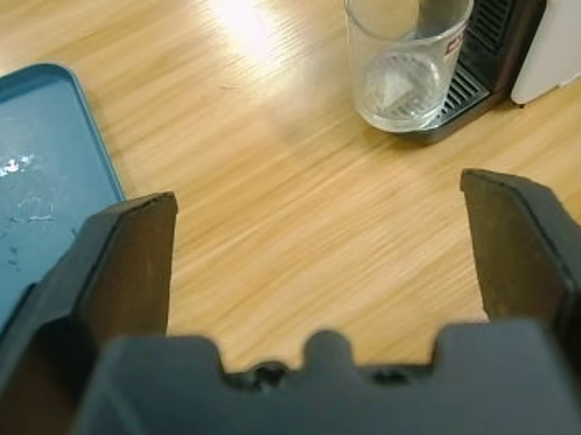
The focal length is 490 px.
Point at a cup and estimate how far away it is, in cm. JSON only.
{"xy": [410, 2], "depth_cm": 31.8}
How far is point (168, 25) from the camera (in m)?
0.432
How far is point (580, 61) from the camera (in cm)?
36.3
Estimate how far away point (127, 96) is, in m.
0.401
